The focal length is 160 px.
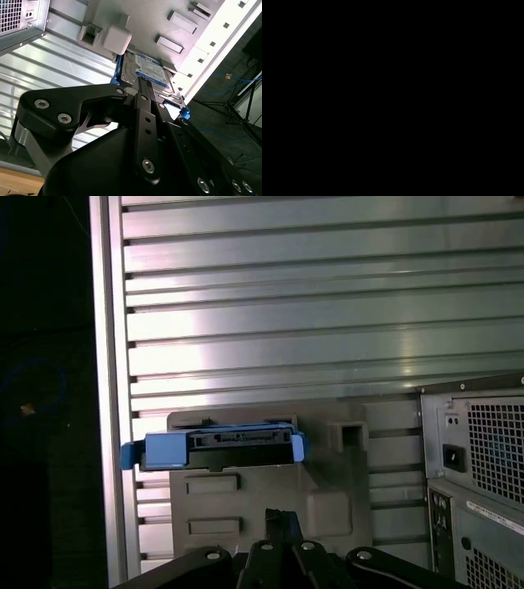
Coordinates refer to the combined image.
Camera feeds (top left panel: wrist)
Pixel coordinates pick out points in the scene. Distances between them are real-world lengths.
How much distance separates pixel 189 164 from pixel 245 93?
4.774 feet

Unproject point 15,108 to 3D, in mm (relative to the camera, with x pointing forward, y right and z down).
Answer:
(428, -308, 30)

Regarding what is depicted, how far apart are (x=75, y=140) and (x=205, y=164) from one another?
18.05 inches

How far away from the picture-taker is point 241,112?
1.30 meters

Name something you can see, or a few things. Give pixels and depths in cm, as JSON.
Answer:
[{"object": "disk", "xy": [151, 71], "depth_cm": 27.1}, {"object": "plate", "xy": [164, 20], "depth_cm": 30.3}]

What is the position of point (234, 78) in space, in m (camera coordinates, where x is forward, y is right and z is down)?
(1.277, 0.828, -0.148)

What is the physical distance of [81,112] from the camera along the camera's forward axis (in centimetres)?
9.5

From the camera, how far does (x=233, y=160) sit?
72.47 inches

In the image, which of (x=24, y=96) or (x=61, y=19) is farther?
(x=61, y=19)

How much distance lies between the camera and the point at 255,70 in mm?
1236

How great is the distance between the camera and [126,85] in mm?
208

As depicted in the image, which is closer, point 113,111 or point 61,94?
point 61,94

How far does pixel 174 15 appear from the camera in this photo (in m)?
0.29

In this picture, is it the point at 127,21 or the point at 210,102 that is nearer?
the point at 127,21

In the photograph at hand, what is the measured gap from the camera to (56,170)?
2.19 inches

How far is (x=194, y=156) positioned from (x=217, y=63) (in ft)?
1.09

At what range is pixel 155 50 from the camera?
33.4cm
